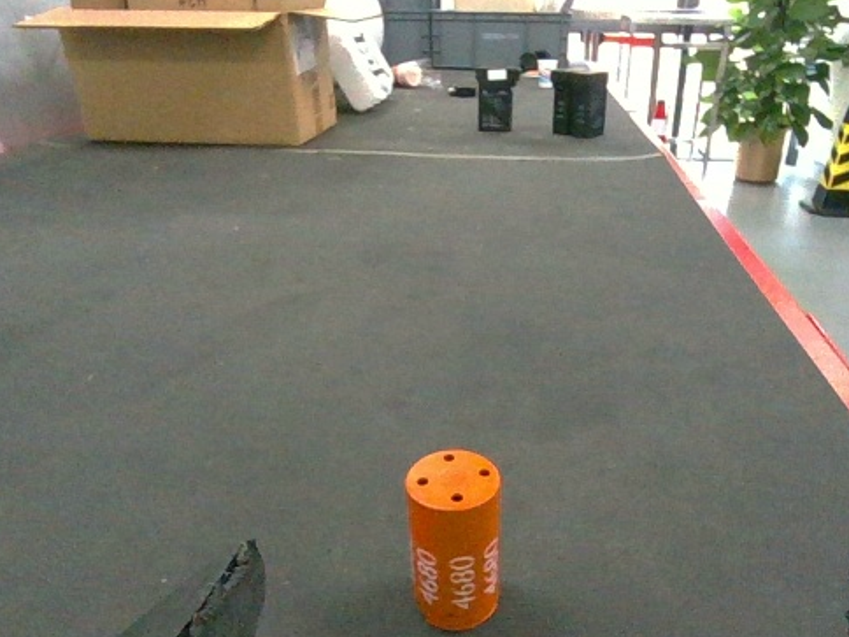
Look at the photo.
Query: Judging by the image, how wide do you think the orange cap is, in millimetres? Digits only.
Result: 42
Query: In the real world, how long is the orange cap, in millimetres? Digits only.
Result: 89
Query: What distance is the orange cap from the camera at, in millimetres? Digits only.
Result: 316
